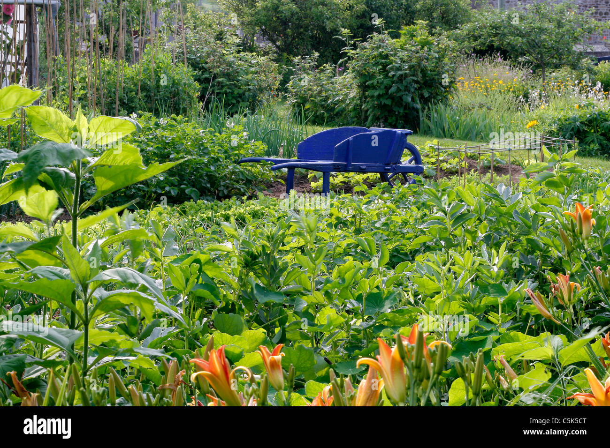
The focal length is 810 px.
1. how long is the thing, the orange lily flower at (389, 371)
That's around 0.12 m.
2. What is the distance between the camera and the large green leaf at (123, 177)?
Depth: 1.55 m.
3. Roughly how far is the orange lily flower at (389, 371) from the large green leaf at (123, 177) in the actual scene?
Looks like 0.62 m.
